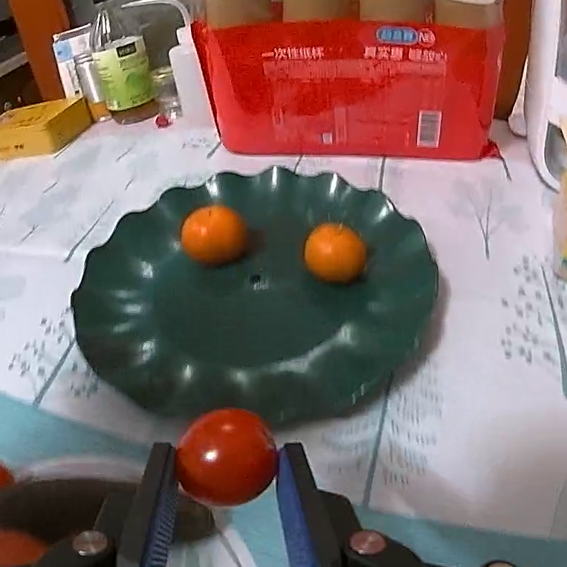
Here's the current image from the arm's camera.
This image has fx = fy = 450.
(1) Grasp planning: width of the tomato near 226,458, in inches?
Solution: 1.0 in.
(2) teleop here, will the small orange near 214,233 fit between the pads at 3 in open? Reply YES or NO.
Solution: YES.
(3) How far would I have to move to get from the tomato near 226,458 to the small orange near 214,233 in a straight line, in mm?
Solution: 221 mm.
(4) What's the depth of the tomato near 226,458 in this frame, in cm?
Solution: 11.3 cm.
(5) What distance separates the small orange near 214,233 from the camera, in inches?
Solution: 12.1 in.
